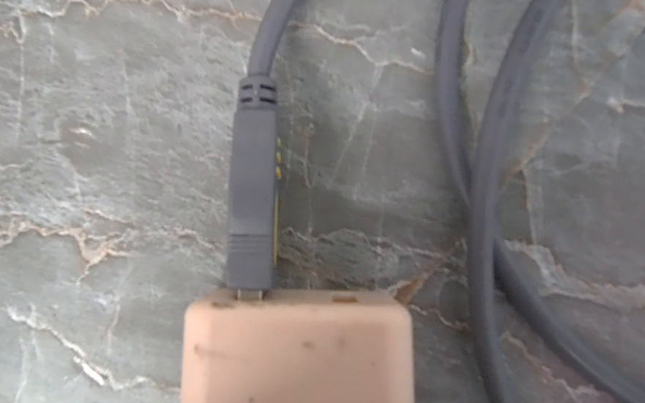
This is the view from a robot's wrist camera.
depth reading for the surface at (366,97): 11.1 cm
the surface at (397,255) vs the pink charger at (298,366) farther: The surface at (397,255)
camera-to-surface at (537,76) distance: 11.2 cm
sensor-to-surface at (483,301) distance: 10.8 cm
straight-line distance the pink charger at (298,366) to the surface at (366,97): 5.6 cm
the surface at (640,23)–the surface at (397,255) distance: 7.1 cm
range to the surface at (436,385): 10.9 cm
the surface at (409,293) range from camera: 10.9 cm
